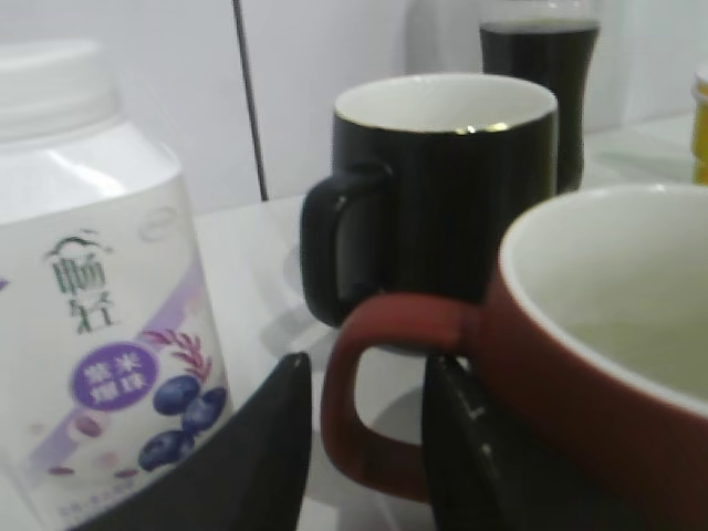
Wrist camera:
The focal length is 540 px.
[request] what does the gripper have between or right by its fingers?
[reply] the handle of a red mug
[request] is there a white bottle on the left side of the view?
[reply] yes, there's a white bottle with a purple label design on the left.
[request] Horizontally speaking, is the red cup near (599, 365) right of the tool tip? (Y/N)
[reply] Y
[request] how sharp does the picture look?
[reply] it's a bit soft and grainy, with blurry edges on most things.
